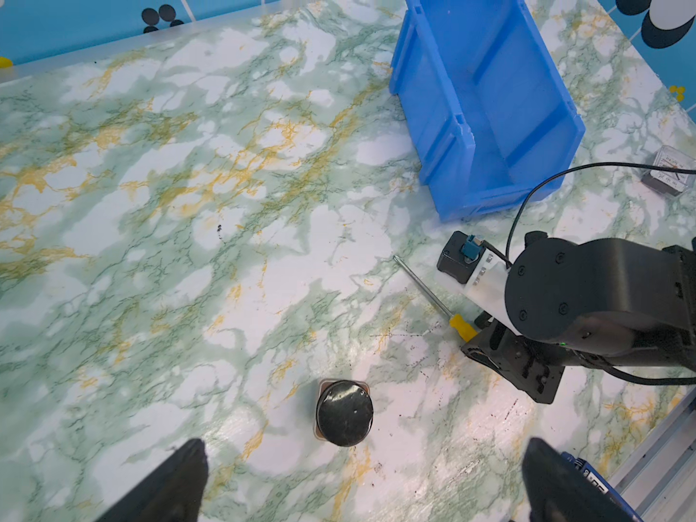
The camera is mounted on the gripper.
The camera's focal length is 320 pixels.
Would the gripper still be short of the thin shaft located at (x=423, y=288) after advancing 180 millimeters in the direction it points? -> Yes
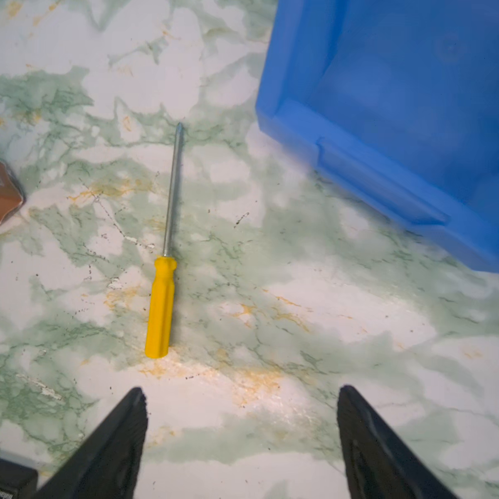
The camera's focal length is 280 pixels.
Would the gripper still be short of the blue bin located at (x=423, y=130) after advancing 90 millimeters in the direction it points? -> Yes
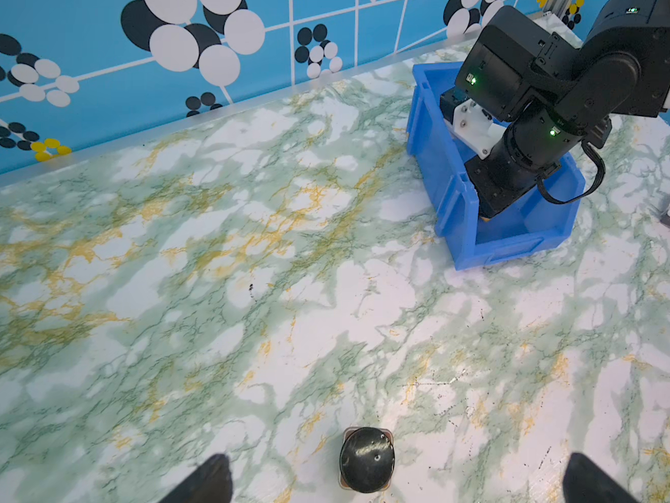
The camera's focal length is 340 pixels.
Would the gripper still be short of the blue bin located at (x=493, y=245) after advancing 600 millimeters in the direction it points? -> No
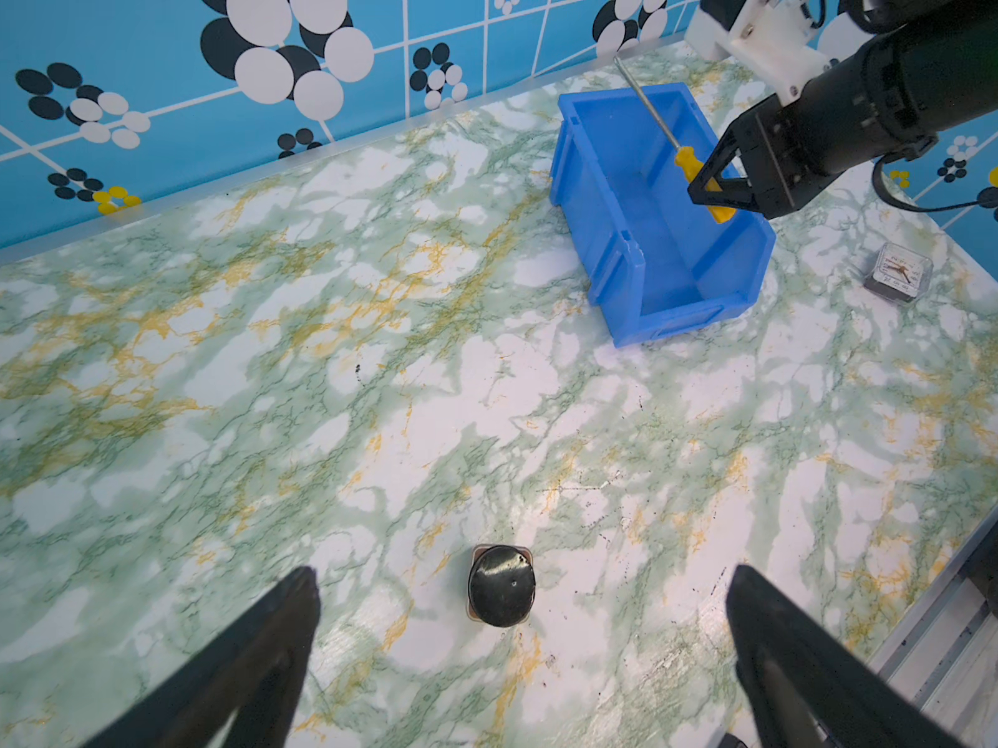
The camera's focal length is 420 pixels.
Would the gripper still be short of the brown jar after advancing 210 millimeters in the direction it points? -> No
